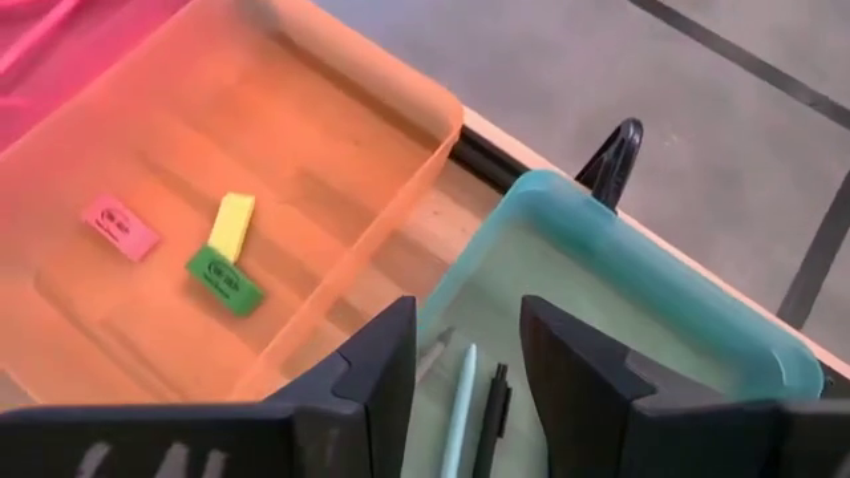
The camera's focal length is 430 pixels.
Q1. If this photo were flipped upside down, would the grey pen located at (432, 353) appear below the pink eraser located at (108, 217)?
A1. No

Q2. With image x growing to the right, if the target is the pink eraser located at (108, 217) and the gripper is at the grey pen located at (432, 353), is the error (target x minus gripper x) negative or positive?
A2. Negative

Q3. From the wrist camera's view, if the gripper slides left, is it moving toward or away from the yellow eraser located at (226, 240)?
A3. Toward

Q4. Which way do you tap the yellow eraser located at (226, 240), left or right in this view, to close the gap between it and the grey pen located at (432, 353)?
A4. Right

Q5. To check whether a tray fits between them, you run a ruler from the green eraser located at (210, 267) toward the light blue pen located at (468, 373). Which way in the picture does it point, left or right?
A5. Right

